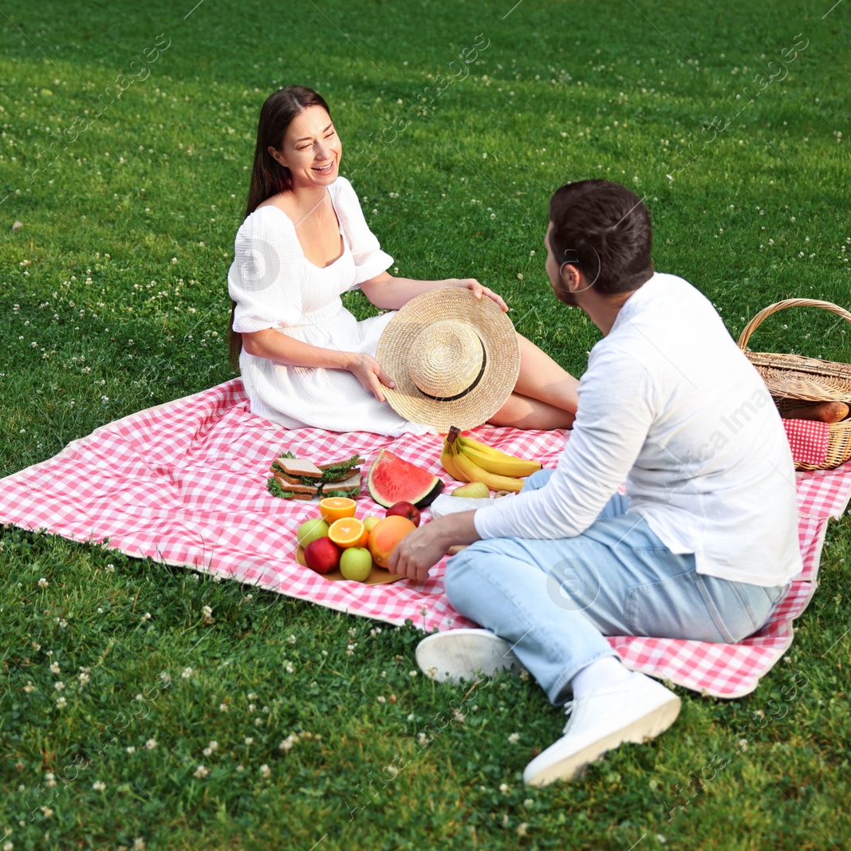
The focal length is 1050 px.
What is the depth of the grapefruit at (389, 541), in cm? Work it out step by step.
Endpoints: (407, 518), (374, 562)
Real size ≈ 26.1 cm
Apparent size = √((407 − 374)² + (562 − 518)²) = 55 px
Distance = focal length × real size ÷ apparent size = 1050 × 26.1 ÷ 55 = 498.3 cm
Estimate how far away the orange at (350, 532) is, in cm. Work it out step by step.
Endpoints: (328, 533), (369, 533)
Real size ≈ 19.5 cm
Apparent size = 369 − 328 = 41 px
Distance = focal length × real size ÷ apparent size = 1050 × 19.5 ÷ 41 = 499.4 cm
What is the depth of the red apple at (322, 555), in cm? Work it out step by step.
Endpoints: (302, 551), (342, 551)
Real size ≈ 18.6 cm
Apparent size = 342 − 302 = 40 px
Distance = focal length × real size ÷ apparent size = 1050 × 18.6 ÷ 40 = 488.2 cm
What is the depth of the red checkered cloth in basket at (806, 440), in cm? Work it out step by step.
Endpoints: (809, 420), (809, 467)
Real size ≈ 25.9 cm
Apparent size = 467 − 420 = 47 px
Distance = focal length × real size ÷ apparent size = 1050 × 25.9 ÷ 47 = 578.6 cm
